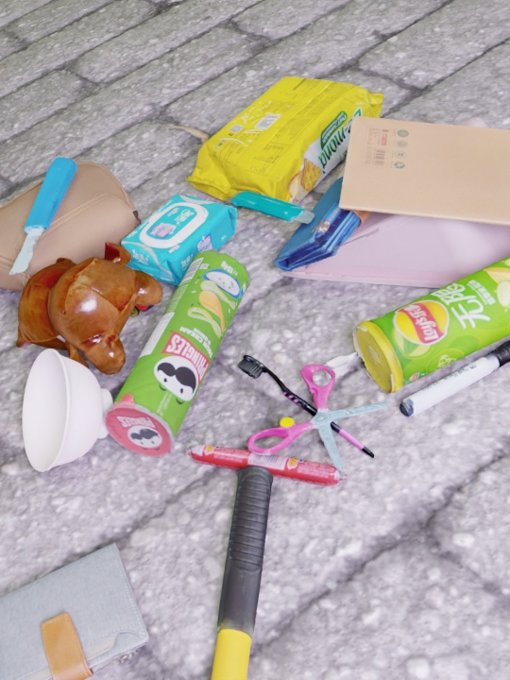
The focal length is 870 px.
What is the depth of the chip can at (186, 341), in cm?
88.1
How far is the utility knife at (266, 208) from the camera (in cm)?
98.3
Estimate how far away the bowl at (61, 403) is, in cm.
84.7
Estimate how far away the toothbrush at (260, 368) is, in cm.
81.9
